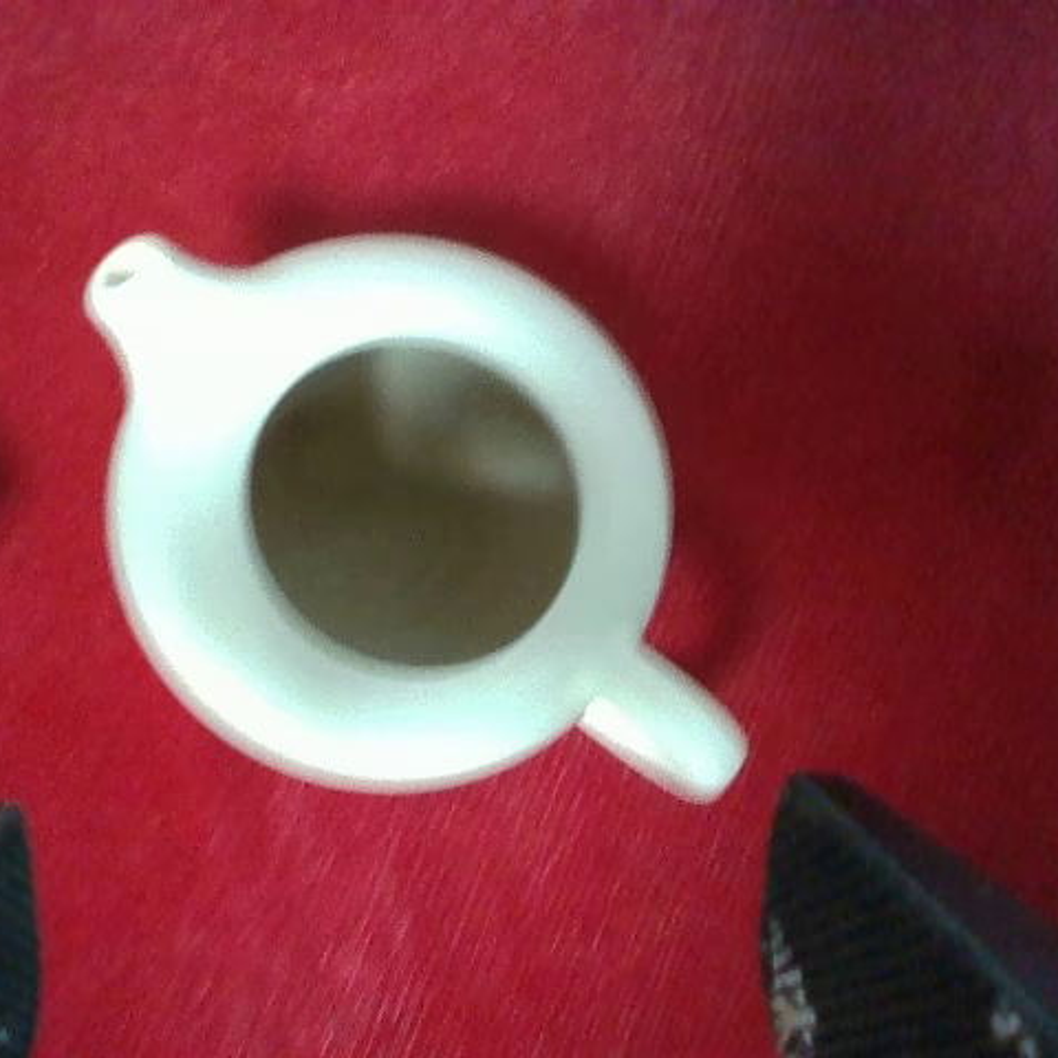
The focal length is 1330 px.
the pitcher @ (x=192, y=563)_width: 3.2 in
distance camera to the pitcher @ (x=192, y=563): 7.2 in
